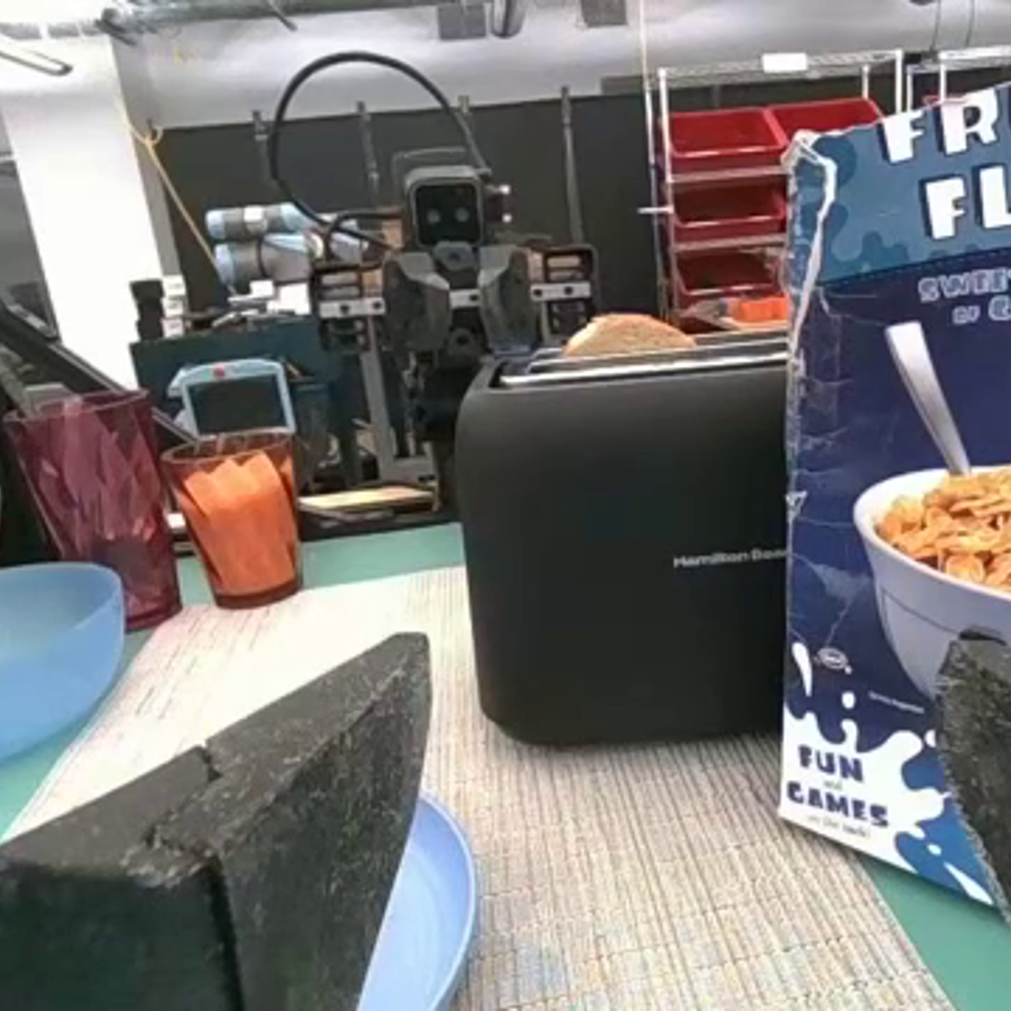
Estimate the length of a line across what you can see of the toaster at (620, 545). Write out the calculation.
True size ≈ 17.3 cm
Endpoints: (620, 358), (620, 739)
Size in the image = 739 − 358 = 381 px
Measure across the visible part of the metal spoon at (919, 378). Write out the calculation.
True size ≈ 5.5 cm
Endpoints: (900, 323), (953, 474)
Size in the image = √((953 − 900)² + (474 − 323)²) = 160 px
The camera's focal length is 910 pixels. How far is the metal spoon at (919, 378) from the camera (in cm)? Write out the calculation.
Depth = focal length × true size / size in the image = 910 × 5.5 / 160 = 31.3 cm
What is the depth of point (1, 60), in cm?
413.7
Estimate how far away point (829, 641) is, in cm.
32.2
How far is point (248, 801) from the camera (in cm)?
6.4
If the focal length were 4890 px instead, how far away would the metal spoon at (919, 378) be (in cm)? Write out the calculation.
Depth = focal length × true size / size in the image = 4890 × 5.5 / 160 = 168.1 cm
